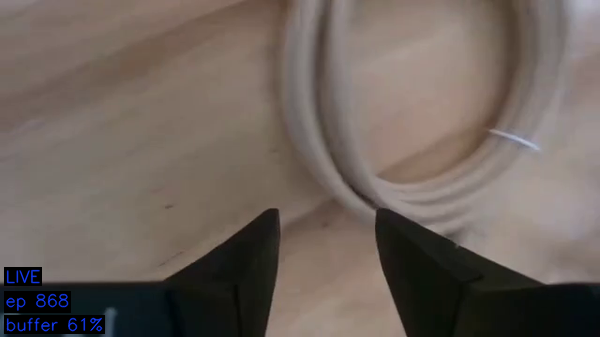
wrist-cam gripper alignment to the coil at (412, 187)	Right: 40 millimetres / up: 0 millimetres.
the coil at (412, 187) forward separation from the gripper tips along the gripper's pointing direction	33 millimetres.
